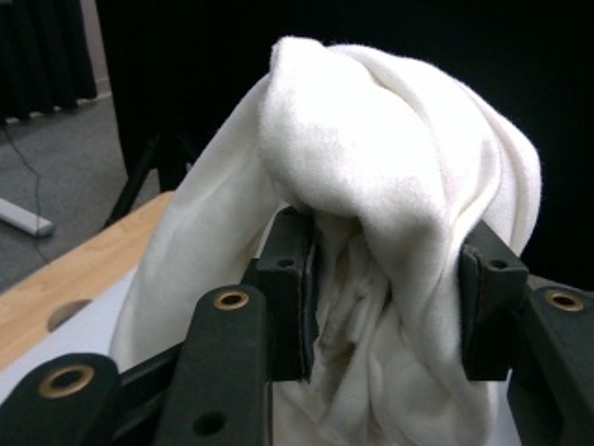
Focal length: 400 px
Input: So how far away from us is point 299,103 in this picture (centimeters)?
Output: 8.4 centimeters
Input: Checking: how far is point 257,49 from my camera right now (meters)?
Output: 1.103 meters
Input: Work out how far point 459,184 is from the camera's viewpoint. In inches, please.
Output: 3.4 inches
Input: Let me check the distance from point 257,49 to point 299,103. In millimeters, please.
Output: 1117 millimeters
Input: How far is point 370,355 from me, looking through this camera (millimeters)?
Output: 93 millimeters
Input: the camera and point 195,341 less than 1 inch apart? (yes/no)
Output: No
